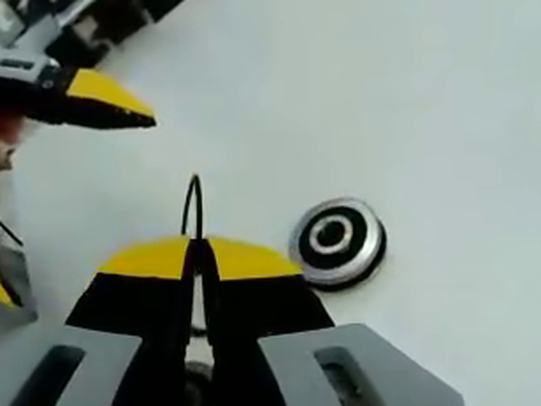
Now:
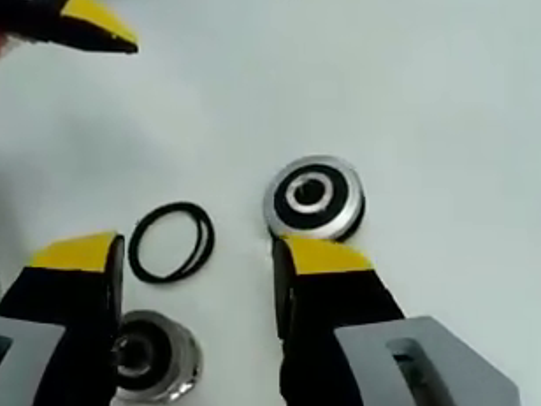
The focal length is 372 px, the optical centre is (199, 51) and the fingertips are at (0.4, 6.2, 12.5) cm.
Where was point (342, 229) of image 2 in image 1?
[363, 265]
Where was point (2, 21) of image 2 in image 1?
[13, 107]
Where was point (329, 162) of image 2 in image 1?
[347, 203]
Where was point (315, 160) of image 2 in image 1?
[333, 203]
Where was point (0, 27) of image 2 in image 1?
[14, 112]
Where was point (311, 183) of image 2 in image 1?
[332, 225]
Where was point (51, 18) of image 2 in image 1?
[59, 99]
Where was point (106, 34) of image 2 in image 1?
[118, 110]
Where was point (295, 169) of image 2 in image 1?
[316, 214]
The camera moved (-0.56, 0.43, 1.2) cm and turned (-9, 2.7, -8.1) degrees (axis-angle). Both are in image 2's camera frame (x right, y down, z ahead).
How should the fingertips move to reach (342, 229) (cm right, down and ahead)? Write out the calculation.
Same point in image 1: (363, 265)
Lens distortion: too large to triangulate
Estimated depth ≈ 12.5 cm
Right of the camera ≈ 5.5 cm
Down from the camera ≈ 6.9 cm
Offset = (right, down, depth) − fingertips = (5.5, 6.9, 12.5) − (0.4, 6.2, 12.5) = (5.1, 0.7, 0.0) cm
Would closing now pinch that exact spot? no
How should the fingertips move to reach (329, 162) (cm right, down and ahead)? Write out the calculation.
Same point in image 1: (347, 203)
Lens distortion: too large to triangulate
Estimated depth ≈ 14.7 cm
Right of the camera ≈ 5.5 cm
Down from the camera ≈ 4.7 cm
Offset = (right, down, depth) − fingertips = (5.5, 4.7, 14.7) − (0.4, 6.2, 12.5) = (5.1, -1.5, 2.2) cm
Would closing now pinch that exact spot? no
